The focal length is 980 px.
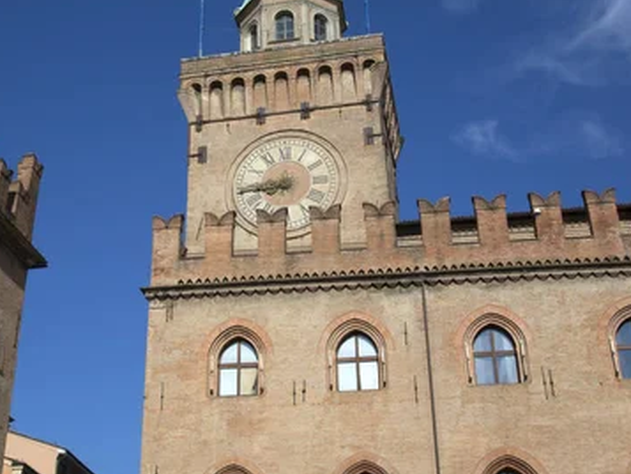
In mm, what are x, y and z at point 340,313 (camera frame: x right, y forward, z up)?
(582, 23520, -1836)

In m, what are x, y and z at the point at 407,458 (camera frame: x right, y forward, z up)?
(2.00, 21.76, -4.86)

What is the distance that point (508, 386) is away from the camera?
73.5 feet

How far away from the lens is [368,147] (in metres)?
30.8

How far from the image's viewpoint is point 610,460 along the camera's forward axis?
844 inches

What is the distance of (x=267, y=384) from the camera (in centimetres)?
2296

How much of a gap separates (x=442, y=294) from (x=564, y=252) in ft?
9.95

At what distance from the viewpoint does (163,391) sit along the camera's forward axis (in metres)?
23.2

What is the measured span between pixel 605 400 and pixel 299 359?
6.82m

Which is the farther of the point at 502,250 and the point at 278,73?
the point at 278,73

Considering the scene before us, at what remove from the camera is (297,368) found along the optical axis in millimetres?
23022

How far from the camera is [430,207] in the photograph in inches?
968

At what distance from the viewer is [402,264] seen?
942 inches

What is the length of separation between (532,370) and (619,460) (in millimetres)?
2578

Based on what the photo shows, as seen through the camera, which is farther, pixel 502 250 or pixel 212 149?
pixel 212 149

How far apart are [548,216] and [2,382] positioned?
14131mm

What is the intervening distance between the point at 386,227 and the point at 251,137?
332 inches

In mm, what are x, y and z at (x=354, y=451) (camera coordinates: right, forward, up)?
(852, 21949, -4772)

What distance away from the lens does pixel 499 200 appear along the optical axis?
80.7 feet

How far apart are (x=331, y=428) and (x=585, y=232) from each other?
311 inches

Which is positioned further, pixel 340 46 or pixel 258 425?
pixel 340 46
